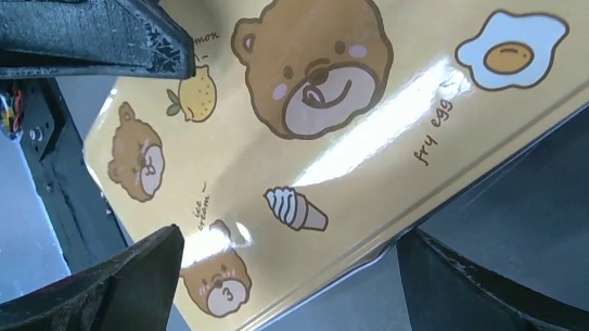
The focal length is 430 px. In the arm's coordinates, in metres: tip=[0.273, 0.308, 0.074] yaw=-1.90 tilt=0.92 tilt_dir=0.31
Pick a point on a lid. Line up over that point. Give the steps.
Lid: at (383, 60)
Spot straight below the gripper: (289, 235)
Offset right in the picture ≈ 0.035 m
Offset up in the picture ≈ 0.058 m
Picture right, in the arm's axes = (cos(yaw), sin(yaw)) = (cos(-1.90), sin(-1.90)) = (-0.323, -0.946)
Picture up, in the arm's axes = (-sin(yaw), cos(yaw)) = (0.946, -0.323)
Move = offset right * picture right + offset up * picture up = 0.035 * (-0.323, -0.946) + 0.058 * (0.946, -0.323) = (0.044, -0.052) m
Target = tip + move = (0.273, 0.308) + (0.044, -0.052) = (0.317, 0.256) m
Length of the move = sqrt(0.044^2 + (-0.052)^2) = 0.068 m
Lined up before moving (within 0.02 m)? 0.068 >= 0.02, so no
